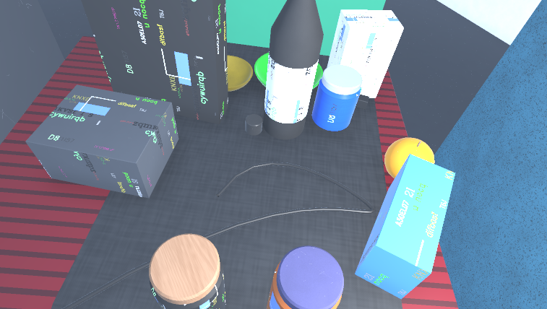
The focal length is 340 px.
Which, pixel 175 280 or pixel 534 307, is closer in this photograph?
pixel 175 280

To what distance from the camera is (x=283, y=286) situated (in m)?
0.309

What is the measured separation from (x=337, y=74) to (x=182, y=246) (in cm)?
38.5

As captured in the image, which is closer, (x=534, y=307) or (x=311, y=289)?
(x=311, y=289)

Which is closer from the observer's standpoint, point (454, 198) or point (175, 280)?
point (175, 280)

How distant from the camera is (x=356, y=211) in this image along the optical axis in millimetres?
511

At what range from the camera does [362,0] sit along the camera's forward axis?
2.860ft

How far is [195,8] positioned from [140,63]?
152 mm

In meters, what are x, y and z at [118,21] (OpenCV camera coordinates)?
(-0.229, -0.196, 0.499)

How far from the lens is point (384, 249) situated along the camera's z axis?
382 millimetres

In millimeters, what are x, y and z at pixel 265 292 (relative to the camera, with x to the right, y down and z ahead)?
(-10, 176, 427)

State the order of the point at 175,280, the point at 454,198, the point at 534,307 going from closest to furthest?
1. the point at 175,280
2. the point at 534,307
3. the point at 454,198

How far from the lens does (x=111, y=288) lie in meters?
0.414

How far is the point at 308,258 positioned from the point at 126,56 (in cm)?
43.3

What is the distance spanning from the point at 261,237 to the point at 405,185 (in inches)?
8.11

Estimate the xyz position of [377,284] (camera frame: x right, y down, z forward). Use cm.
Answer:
(13.6, 16.9, 43.9)

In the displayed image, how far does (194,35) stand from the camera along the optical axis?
487 millimetres

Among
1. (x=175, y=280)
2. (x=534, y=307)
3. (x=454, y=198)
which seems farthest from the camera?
(x=454, y=198)

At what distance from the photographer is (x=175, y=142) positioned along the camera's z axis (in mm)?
568

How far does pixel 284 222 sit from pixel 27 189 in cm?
38.2

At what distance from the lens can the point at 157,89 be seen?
584 mm

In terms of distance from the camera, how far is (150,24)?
490 mm

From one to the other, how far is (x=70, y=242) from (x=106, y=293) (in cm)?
9.3
